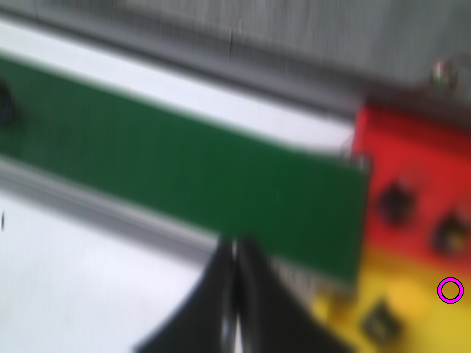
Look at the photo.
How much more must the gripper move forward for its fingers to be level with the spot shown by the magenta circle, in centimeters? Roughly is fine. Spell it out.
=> Twenty-two centimetres.
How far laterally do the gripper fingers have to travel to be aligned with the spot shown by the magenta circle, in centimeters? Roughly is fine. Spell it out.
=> Right: twenty-two centimetres.
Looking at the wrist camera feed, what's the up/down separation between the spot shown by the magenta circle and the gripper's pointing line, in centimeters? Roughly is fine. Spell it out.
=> Down: nineteen centimetres.
